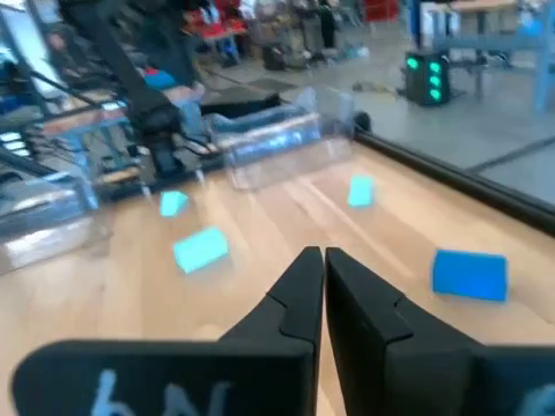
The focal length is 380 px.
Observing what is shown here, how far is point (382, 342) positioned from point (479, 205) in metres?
0.480

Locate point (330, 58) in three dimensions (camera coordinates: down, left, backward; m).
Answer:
(-2.114, -0.744, -5.266)

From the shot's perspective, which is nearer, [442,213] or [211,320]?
[211,320]

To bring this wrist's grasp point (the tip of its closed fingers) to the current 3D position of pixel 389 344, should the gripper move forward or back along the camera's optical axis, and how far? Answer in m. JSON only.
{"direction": "back", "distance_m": 0.050}

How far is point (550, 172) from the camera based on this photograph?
6.968 ft

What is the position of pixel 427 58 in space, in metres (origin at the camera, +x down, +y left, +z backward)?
(-1.348, -1.349, -3.333)

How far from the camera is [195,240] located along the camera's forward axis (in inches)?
19.30

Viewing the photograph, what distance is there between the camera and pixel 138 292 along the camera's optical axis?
0.461 metres

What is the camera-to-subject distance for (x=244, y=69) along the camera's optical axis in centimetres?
472.0

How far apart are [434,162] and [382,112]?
3.210 meters

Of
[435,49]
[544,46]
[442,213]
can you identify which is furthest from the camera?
[435,49]

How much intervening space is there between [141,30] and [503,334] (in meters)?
0.532

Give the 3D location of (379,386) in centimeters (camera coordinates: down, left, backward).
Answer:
(3.1, -1.8, -6.4)

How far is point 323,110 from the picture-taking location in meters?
0.748

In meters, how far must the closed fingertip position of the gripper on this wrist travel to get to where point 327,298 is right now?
0.011

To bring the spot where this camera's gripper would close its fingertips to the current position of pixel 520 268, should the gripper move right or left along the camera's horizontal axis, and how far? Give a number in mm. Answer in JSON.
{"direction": "right", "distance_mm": 229}

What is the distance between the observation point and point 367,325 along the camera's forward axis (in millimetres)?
69

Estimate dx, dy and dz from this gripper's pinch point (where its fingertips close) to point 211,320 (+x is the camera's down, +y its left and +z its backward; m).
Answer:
(0.100, 0.082, -0.285)

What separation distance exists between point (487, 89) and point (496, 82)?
164mm

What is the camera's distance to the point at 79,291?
0.491 meters

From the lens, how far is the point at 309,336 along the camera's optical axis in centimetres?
6.2

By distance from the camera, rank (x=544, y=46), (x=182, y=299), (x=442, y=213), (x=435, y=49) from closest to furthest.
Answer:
1. (x=182, y=299)
2. (x=442, y=213)
3. (x=544, y=46)
4. (x=435, y=49)

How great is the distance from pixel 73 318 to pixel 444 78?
3713 millimetres

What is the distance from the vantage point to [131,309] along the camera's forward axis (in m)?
0.437

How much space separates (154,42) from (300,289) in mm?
512

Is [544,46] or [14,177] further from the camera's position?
[544,46]

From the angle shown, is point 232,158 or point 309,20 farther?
point 309,20
